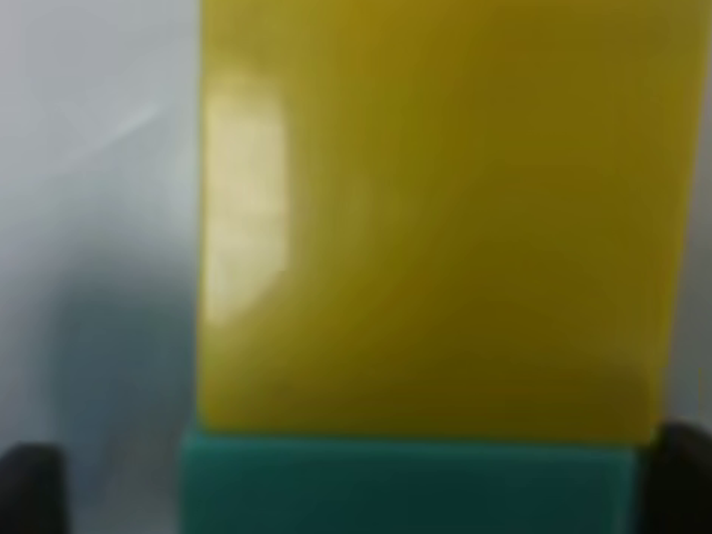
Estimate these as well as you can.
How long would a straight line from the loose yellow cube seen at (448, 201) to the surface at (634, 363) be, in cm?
That's roughly 2.5 centimeters.

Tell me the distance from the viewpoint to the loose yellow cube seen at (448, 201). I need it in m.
About 0.091 meters from the camera.

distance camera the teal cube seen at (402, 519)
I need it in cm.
About 9.8 centimeters.

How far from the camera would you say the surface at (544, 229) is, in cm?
Roughly 9.2 centimeters from the viewpoint.

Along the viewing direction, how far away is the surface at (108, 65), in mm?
About 120 millimeters.

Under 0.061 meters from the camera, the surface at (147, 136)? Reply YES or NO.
NO

